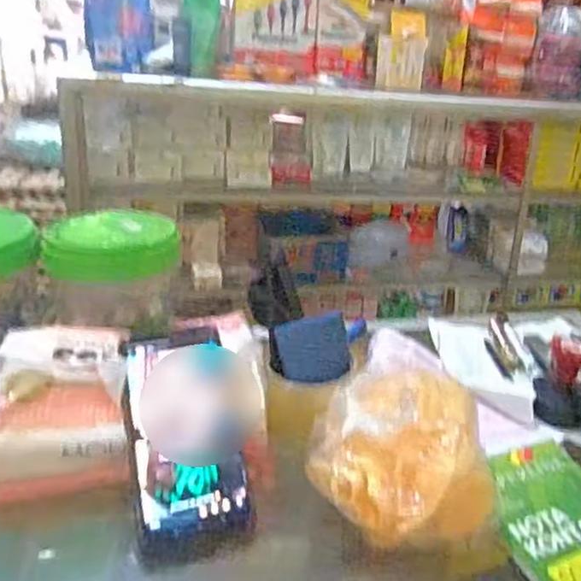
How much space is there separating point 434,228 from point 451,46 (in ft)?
1.55

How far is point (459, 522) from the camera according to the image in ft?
1.50

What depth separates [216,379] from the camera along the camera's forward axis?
1.722 ft

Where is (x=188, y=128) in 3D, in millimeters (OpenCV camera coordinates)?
(-212, -348, 1369)

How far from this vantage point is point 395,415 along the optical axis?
17.57 inches

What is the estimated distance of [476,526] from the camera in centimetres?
45.7

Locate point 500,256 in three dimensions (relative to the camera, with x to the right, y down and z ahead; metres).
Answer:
(0.524, -0.084, 1.516)

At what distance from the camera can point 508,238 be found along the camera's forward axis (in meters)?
1.49

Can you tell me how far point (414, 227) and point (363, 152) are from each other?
0.828ft

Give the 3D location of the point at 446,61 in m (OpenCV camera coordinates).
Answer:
(0.352, -0.519, 1.351)

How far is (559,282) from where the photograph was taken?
175.2 cm

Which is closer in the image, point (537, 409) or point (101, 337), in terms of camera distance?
point (101, 337)

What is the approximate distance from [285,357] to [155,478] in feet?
0.47

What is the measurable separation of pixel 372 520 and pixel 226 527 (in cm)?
10.2

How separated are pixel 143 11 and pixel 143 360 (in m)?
0.97

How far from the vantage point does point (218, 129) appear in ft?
4.53

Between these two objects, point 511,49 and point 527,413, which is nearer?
point 527,413

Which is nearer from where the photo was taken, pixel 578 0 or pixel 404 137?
pixel 404 137

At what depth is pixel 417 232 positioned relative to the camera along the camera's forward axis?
1605 millimetres

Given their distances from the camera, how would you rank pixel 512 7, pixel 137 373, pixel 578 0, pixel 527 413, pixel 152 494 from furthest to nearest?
pixel 578 0 > pixel 512 7 > pixel 527 413 > pixel 137 373 > pixel 152 494

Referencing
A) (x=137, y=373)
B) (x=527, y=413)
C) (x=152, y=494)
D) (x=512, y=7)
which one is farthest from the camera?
(x=512, y=7)

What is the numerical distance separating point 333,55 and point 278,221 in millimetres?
398

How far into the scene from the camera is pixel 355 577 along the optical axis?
66.4cm
